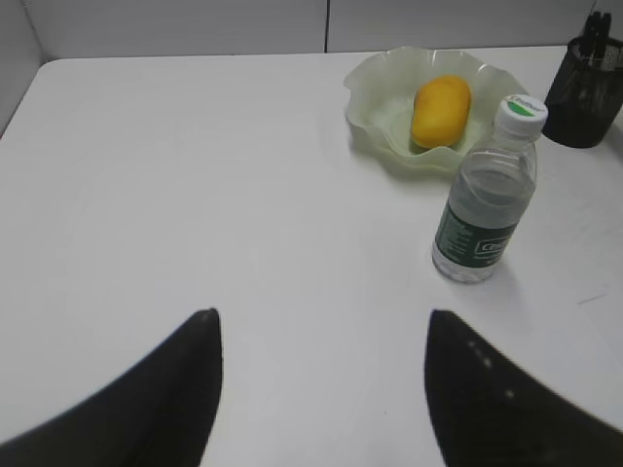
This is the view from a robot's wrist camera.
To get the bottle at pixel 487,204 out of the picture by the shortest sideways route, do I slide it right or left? Right.
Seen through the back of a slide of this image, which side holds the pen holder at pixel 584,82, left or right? Left.
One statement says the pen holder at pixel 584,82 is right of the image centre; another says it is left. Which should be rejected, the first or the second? The second.
